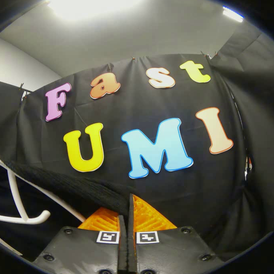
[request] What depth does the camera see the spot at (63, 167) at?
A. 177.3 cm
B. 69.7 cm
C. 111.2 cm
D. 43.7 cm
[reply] B. 69.7 cm
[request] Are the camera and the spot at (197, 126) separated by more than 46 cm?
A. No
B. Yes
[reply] B. Yes
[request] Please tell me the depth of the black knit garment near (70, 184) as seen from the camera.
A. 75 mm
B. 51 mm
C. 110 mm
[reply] C. 110 mm
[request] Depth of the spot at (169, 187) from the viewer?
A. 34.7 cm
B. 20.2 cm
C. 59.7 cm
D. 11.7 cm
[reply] C. 59.7 cm
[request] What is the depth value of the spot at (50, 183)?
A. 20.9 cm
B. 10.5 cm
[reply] B. 10.5 cm
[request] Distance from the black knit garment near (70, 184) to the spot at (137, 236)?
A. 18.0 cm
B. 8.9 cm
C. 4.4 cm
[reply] B. 8.9 cm
